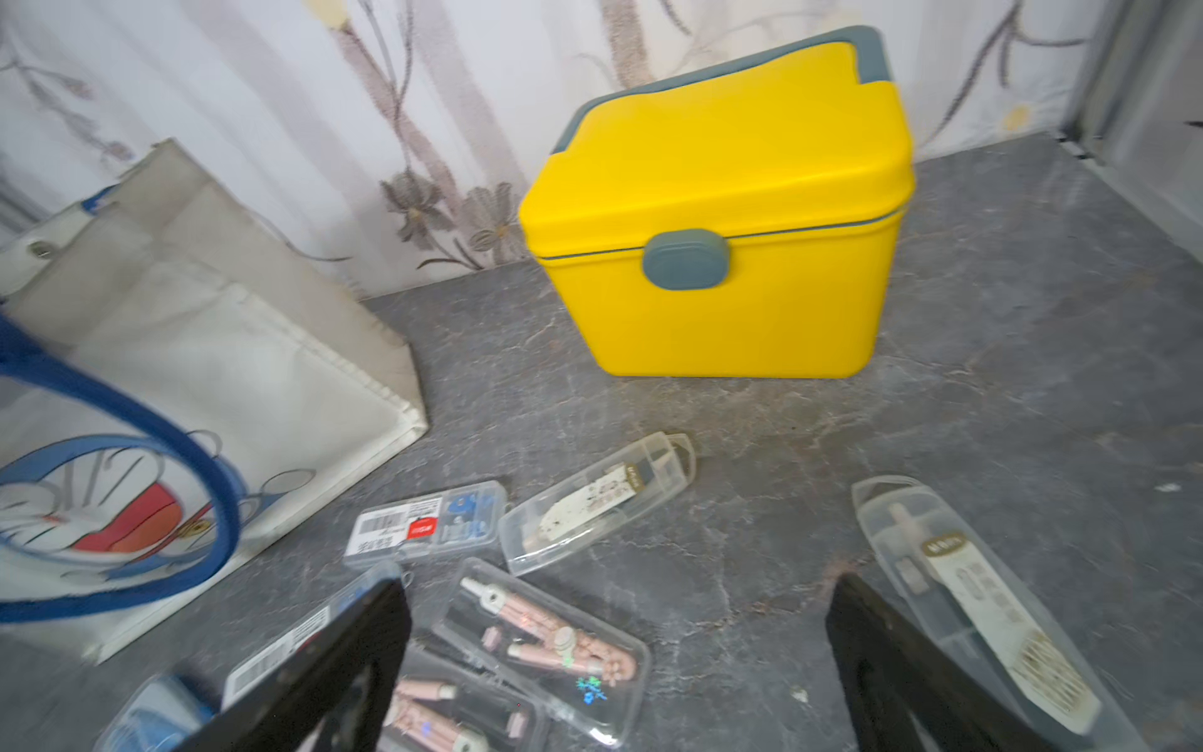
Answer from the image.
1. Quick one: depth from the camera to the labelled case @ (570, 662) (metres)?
Looks like 0.233 m.
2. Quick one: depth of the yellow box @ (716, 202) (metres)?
Looks like 0.208 m.
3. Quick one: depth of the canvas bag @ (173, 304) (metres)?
Looks like 0.253 m.
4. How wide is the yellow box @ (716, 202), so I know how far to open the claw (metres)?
It's about 0.195 m across.
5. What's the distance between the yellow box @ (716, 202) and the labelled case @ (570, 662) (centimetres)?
approx 24.0 cm
